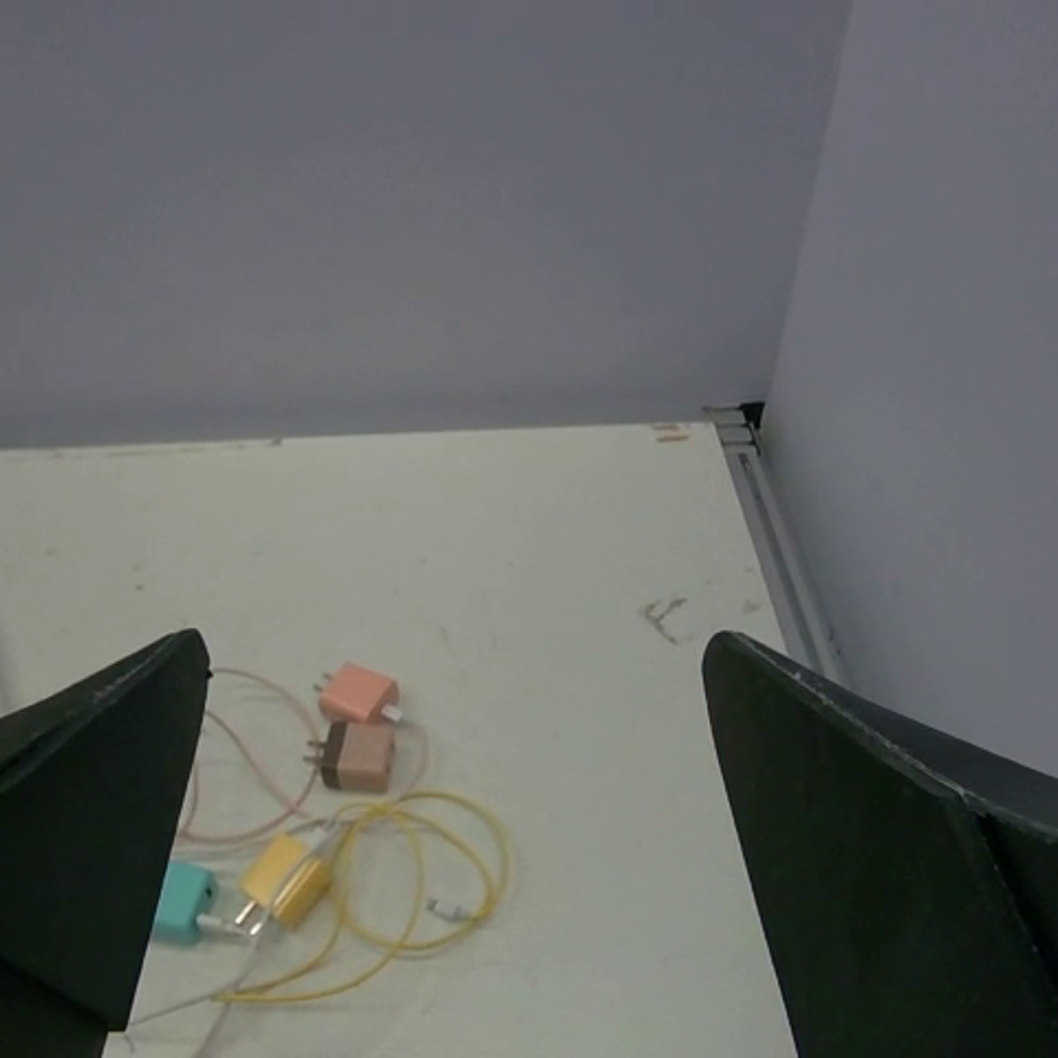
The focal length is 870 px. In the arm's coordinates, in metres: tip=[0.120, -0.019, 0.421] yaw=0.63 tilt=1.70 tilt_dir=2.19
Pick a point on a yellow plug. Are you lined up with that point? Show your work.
Yellow plug: pixel (289, 876)
Where the gripper would land if it went straight down: below the picture
Offset right in the picture ≈ -0.131 m
Offset up in the picture ≈ 0.151 m
Picture right, in the arm's axes = (cos(yaw), sin(yaw)) = (cos(0.63), sin(0.63)) = (0.808, 0.589)
Picture up, in the arm's axes = (-sin(yaw), cos(yaw)) = (-0.589, 0.808)
Move = offset right · picture right + offset up · picture up = -0.131 · (0.808, 0.589) + 0.151 · (-0.589, 0.808) = (-0.195, 0.045) m
Target = tip + move = (0.120, -0.019) + (-0.195, 0.045) = (-0.075, 0.026) m
Length of the move = √((-0.195)² + 0.045²) = 0.200 m
Lined up (within 0.02 m)? 0.200 ≥ 0.02, so no
